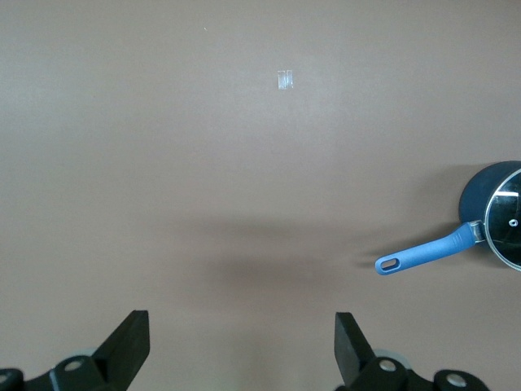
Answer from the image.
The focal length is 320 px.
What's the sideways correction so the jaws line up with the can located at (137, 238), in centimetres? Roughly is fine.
I don't see the can anywhere in the frame.
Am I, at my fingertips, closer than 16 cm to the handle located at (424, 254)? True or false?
false
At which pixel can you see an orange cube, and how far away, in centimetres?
I can't see the orange cube here.
